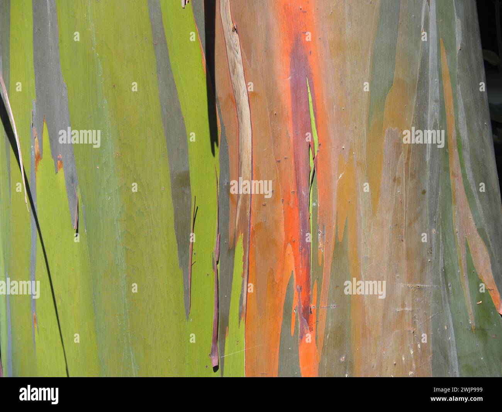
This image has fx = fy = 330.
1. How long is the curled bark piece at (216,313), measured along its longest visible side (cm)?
22.0
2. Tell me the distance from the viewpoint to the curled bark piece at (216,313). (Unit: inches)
14.8
